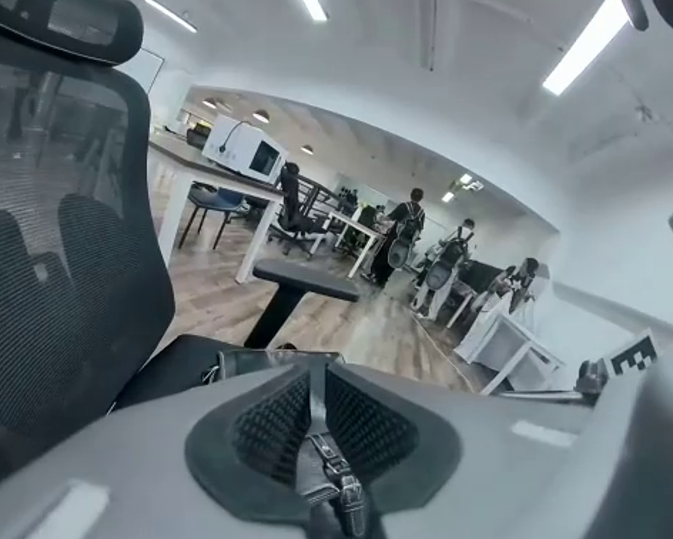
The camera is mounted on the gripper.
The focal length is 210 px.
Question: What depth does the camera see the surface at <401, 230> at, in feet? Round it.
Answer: Around 11 ft.

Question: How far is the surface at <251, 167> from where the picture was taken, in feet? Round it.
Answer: Around 3 ft.

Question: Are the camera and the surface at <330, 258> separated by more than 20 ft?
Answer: No.

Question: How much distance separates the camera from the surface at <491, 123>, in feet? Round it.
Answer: Around 7 ft.

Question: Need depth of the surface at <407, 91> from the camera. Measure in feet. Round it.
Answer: Around 8 ft.

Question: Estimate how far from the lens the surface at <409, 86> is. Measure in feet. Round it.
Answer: Around 8 ft.

